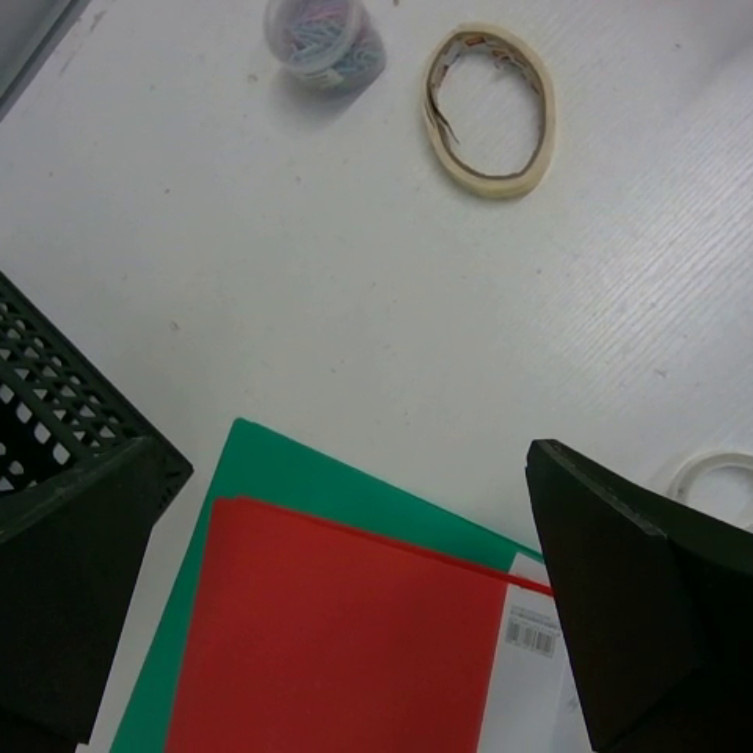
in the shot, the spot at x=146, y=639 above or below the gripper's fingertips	below
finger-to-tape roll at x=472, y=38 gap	0.32 metres
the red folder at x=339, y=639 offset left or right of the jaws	left 0.01 metres
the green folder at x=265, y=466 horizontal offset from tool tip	left 0.06 metres
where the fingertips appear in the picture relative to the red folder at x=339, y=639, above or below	above
